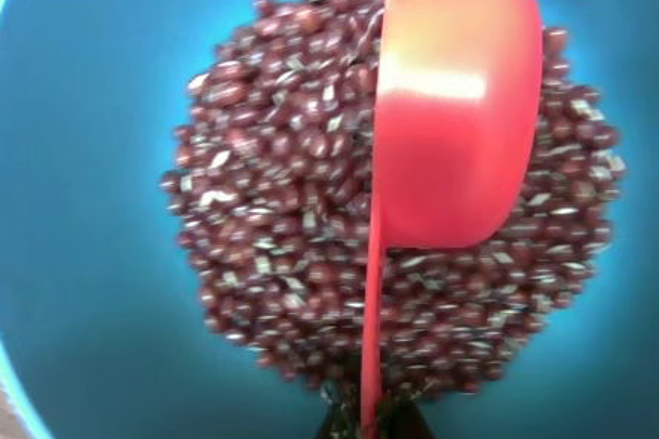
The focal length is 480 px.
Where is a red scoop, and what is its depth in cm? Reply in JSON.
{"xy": [462, 46], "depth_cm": 9.0}
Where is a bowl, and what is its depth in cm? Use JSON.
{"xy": [640, 411], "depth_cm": 11.0}
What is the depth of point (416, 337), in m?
0.142
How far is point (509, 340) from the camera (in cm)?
14.6
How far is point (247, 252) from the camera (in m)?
0.135
